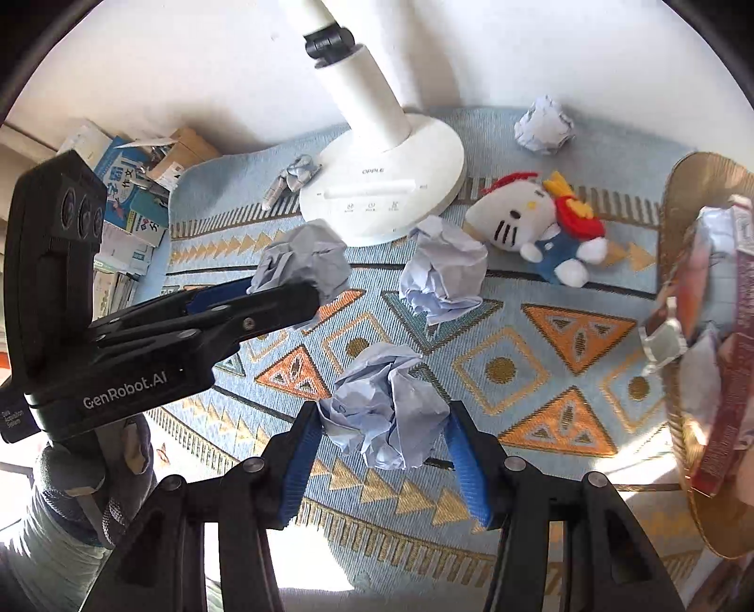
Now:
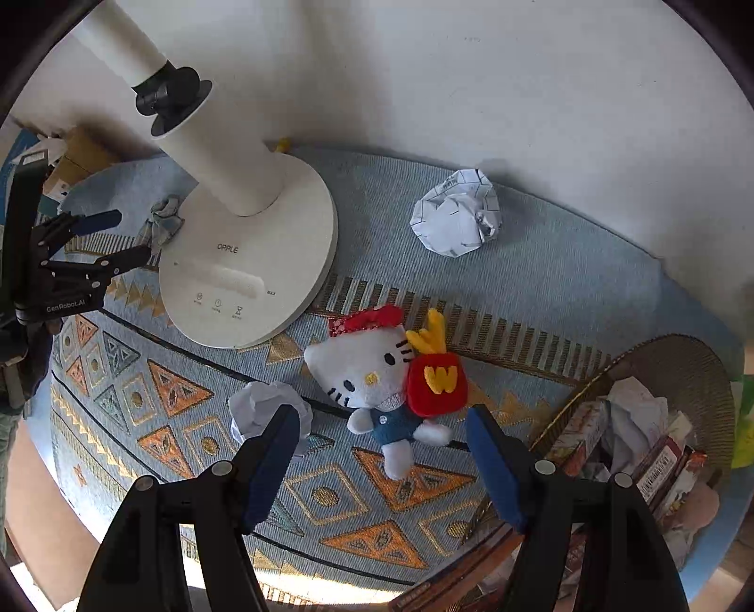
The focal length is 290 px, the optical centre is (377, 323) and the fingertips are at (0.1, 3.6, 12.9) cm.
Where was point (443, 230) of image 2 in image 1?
[540, 129]
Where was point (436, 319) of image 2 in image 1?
[558, 176]
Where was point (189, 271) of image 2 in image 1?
[335, 194]
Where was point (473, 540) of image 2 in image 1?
[655, 401]
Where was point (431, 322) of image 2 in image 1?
[556, 176]
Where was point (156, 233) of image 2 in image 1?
[292, 181]
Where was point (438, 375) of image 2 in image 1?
[577, 205]
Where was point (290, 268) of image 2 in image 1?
[435, 171]
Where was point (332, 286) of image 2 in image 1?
[470, 184]
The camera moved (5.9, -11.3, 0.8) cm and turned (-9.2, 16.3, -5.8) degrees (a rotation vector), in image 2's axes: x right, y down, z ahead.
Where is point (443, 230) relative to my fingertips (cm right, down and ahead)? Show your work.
In image 1: (540, 129)
Lens distortion: too large to triangulate
Estimated depth ≈ 16.1 cm
Right of the camera ≈ 3.9 cm
Down from the camera ≈ -5.5 cm
Offset = (right, down, depth) − fingertips = (3.9, -5.5, 16.1) − (0.1, 3.6, 12.9) = (3.8, -9.1, 3.2) cm
Between the fingers? no
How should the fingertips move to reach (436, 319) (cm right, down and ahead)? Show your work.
In image 1: (558, 176)
Lens distortion: too large to triangulate
Estimated depth ≈ 16.5 cm
Right of the camera = (x − centre x) × depth ÷ focal length = (436 − 377) × 16.5 ÷ 290 = 3.4 cm
Down from the camera = (y − centre y) × depth ÷ focal length = (319 − 323) × 16.5 ÷ 290 = -0.2 cm
Offset = (right, down, depth) − fingertips = (3.4, -0.2, 16.5) − (0.1, 3.6, 12.9) = (3.3, -3.8, 3.6) cm
Between the fingers? no
